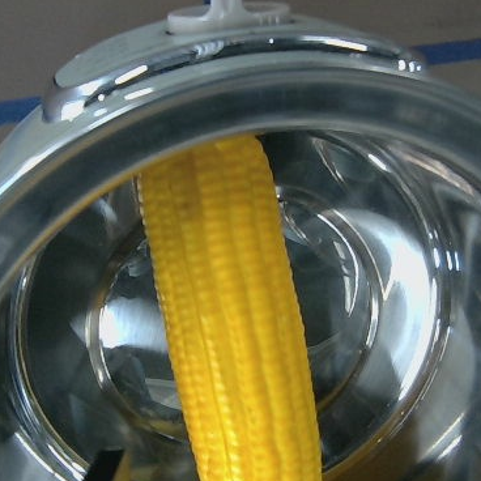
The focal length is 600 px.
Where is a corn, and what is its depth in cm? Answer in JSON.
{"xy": [211, 212], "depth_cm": 19.4}
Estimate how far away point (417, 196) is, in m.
0.25
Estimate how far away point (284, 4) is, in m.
0.27
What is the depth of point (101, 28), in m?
0.26
